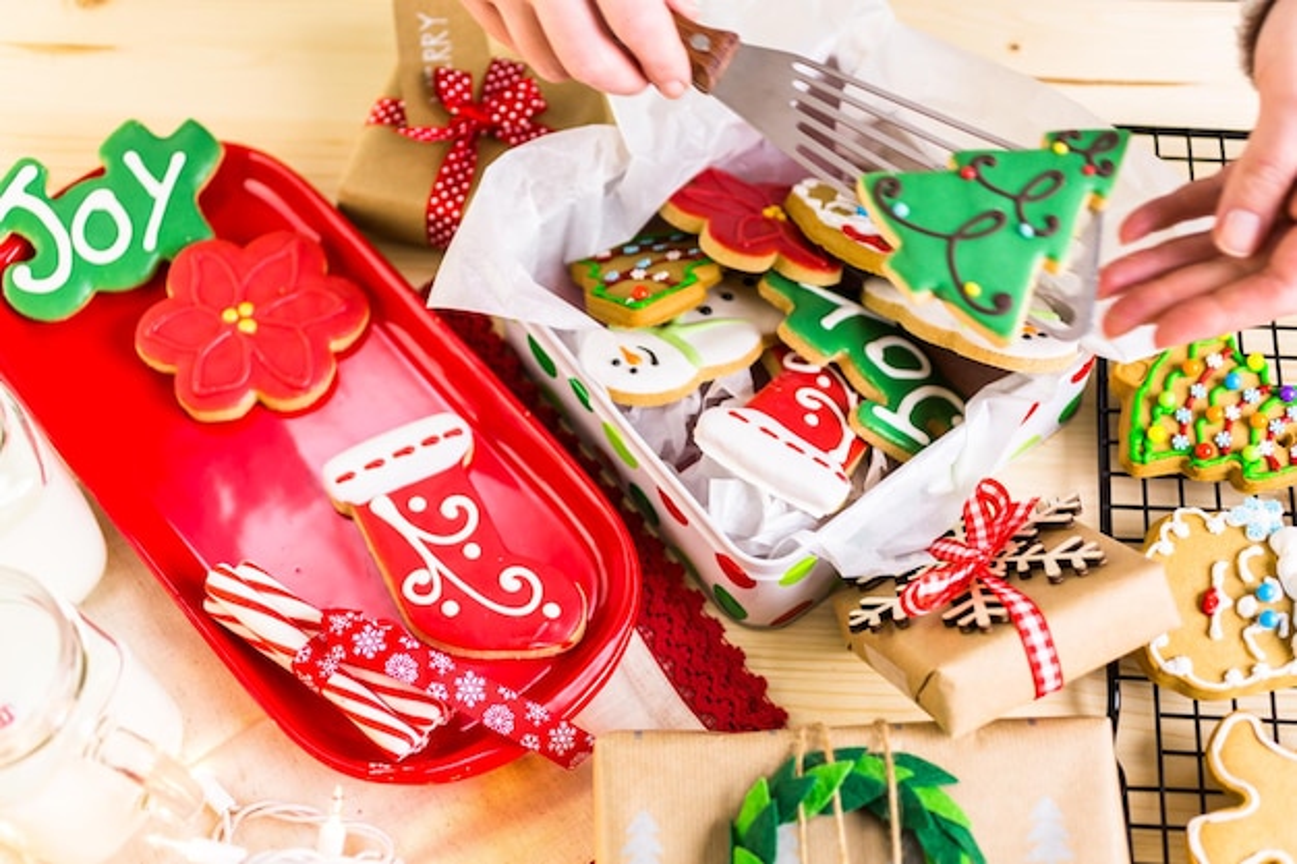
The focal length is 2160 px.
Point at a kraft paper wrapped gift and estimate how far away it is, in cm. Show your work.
Location: (1016, 606)
Edge pixels: (854, 647), (1165, 572)
Span in the image = sqrt((1165 - 854)^2 + (647 - 572)^2) = 320 px
Actual span ≈ 11.9 cm
Depth = focal length * actual span / span in the image = 2160 * 11.9 / 320 = 80.3 cm
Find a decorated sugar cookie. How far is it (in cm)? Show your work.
Location: (450, 545)
Edge pixels: (361, 442), (545, 655)
Span in the image = sqrt((545 - 361)^2 + (655 - 442)^2) = 281 px
Actual span ≈ 11.0 cm
Depth = focal length * actual span / span in the image = 2160 * 11.0 / 281 = 84.6 cm
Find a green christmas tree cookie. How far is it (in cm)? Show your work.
Location: (991, 222)
Edge pixels: (887, 274), (1123, 154)
Span in the image = sqrt((1123 - 887)^2 + (274 - 154)^2) = 265 px
Actual span ≈ 9.1 cm
Depth = focal length * actual span / span in the image = 2160 * 9.1 / 265 = 74.2 cm
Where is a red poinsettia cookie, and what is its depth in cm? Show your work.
Location: (251, 326)
Edge pixels: (139, 353), (365, 299)
Span in the image = sqrt((365 - 139)^2 + (353 - 299)^2) = 232 px
Actual span ≈ 9.6 cm
Depth = focal length * actual span / span in the image = 2160 * 9.6 / 232 = 89.4 cm
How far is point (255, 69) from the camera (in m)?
0.98
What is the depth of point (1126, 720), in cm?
85.9
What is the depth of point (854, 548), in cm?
83.2
